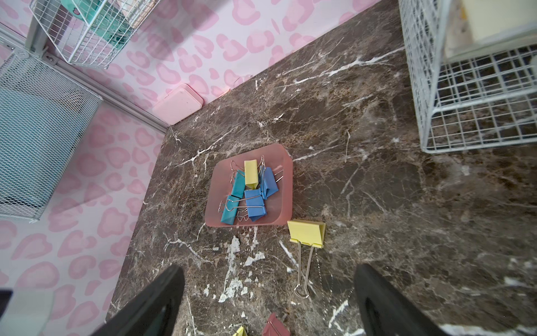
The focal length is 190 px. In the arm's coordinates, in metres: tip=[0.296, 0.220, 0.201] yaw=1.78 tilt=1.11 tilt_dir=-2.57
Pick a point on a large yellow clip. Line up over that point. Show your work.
Large yellow clip: at (306, 234)
Where the gripper would land: (359, 283)
Error right in the picture ~ -0.054 m
Error up in the picture ~ 0.057 m
Picture right, in the arm's axes = (cos(yaw), sin(yaw)) = (cos(1.78), sin(1.78)) = (-0.208, 0.978)
Picture up, in the arm's axes = (-sin(yaw), cos(yaw)) = (-0.978, -0.208)
Move = error right * picture right + error up * picture up = -0.054 * (-0.208, 0.978) + 0.057 * (-0.978, -0.208) = (-0.045, -0.065) m
New position = tip + move = (0.296, 0.220) + (-0.045, -0.065) = (0.251, 0.155) m
Length of the move = sqrt((-0.045)**2 + (-0.065)**2) = 0.079 m
Lined up to begin with (within 0.02 m)? 0.079 >= 0.02, so no
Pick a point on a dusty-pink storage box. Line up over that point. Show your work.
Dusty-pink storage box: at (285, 186)
Where the gripper would land: (359, 283)
Error right in the picture ~ -0.072 m
Error up in the picture ~ 0.125 m
Picture right, in the arm's axes = (cos(yaw), sin(yaw)) = (cos(1.78), sin(1.78)) = (-0.208, 0.978)
Picture up, in the arm's axes = (-sin(yaw), cos(yaw)) = (-0.978, -0.208)
Move = error right * picture right + error up * picture up = -0.072 * (-0.208, 0.978) + 0.125 * (-0.978, -0.208) = (-0.107, -0.096) m
New position = tip + move = (0.296, 0.220) + (-0.107, -0.096) = (0.189, 0.124) m
Length of the move = sqrt((-0.107)**2 + (-0.096)**2) = 0.144 m
Lined up to begin with (within 0.02 m)? 0.144 >= 0.02, so no
